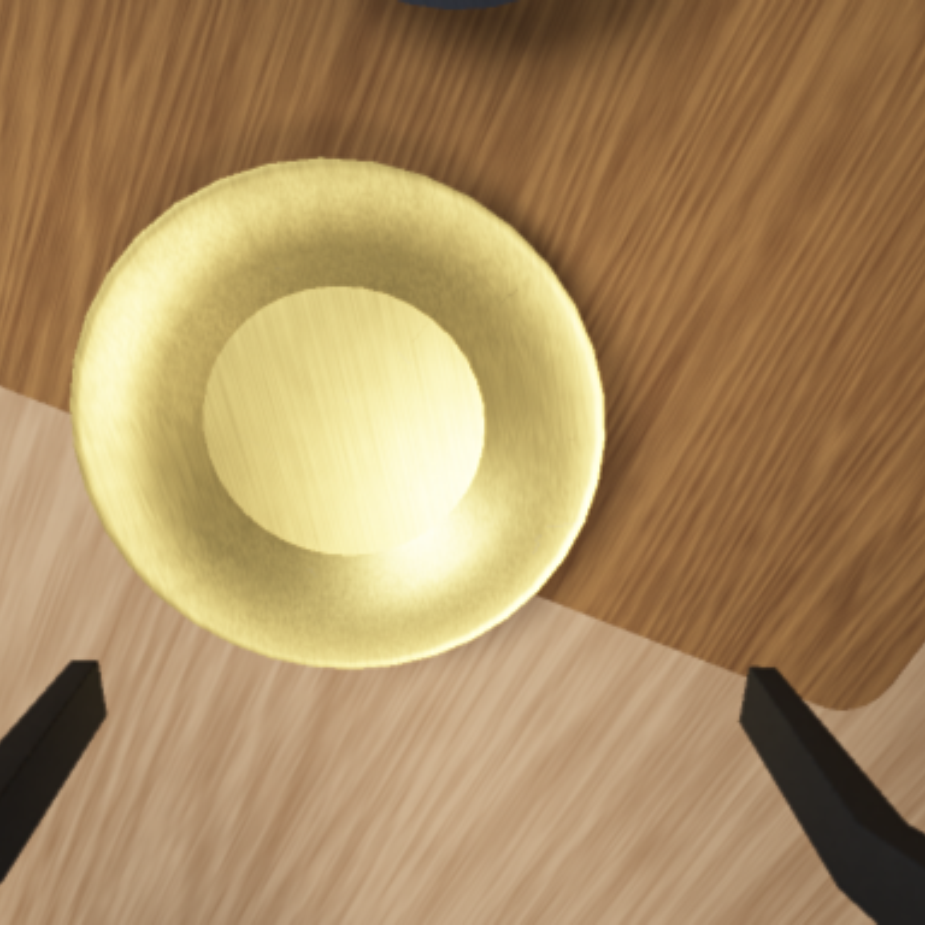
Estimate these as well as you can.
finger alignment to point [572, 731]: 6 centimetres right, then 12 centimetres down
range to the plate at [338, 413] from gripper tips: 14 centimetres
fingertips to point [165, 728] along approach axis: 14 centimetres
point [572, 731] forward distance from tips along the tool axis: 14 centimetres
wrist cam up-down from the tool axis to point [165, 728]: 12 centimetres down
